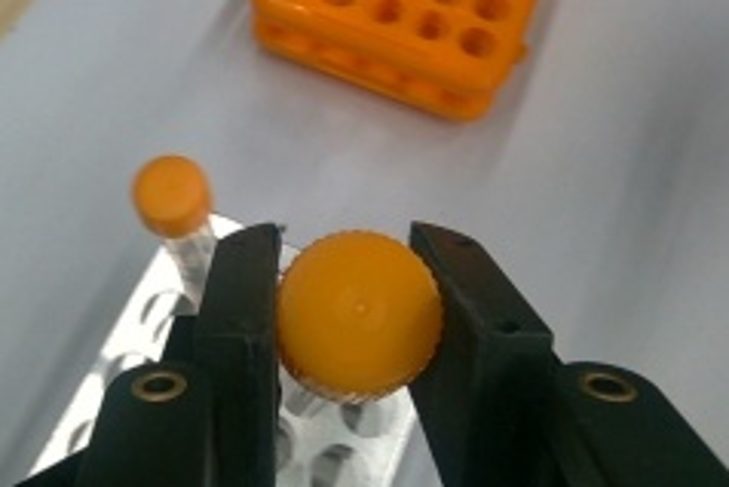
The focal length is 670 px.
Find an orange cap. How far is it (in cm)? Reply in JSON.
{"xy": [359, 310], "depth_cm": 8.3}
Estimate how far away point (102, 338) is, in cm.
29.0
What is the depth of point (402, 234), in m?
0.314
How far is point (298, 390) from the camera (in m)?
0.212
